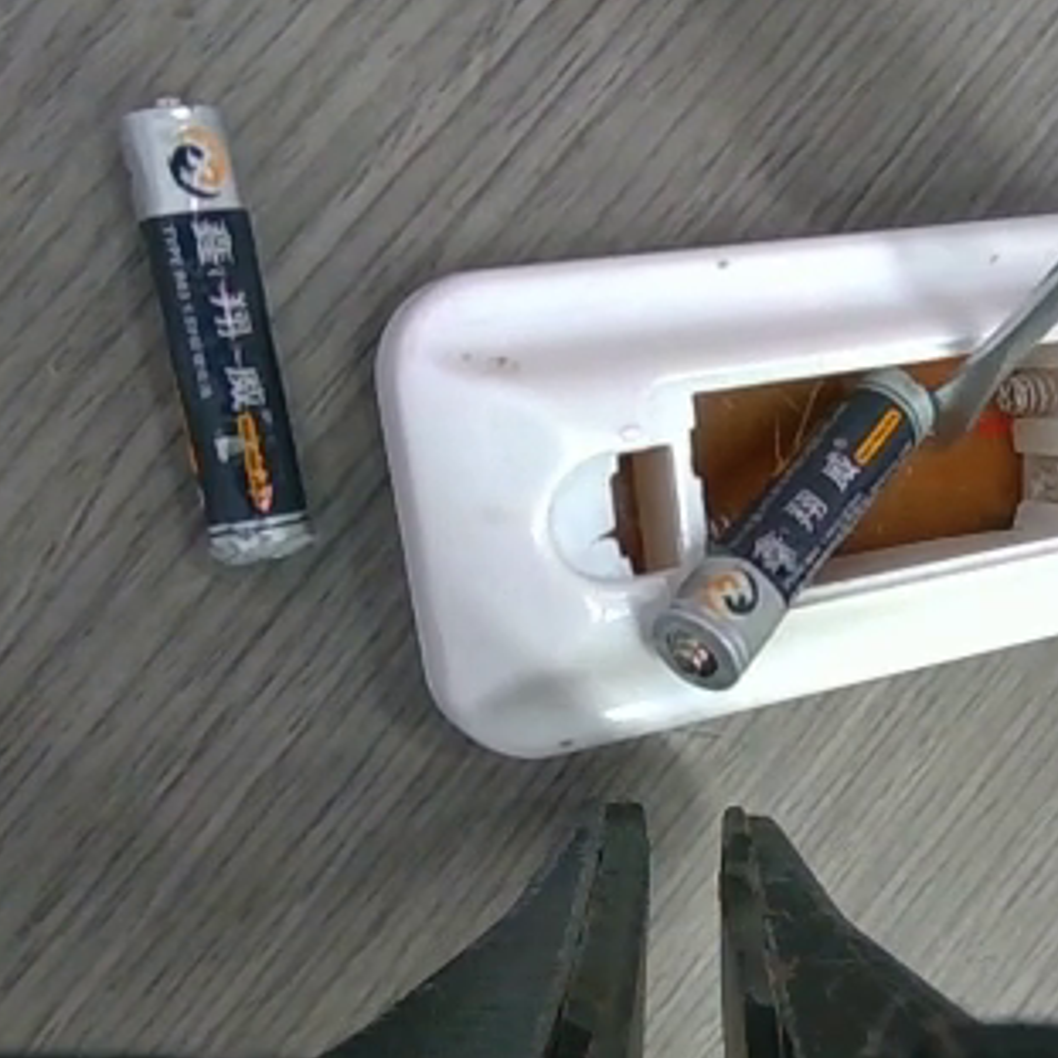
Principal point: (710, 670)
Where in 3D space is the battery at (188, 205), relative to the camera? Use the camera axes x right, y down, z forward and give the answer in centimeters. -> -4.7, -4.2, 12.0
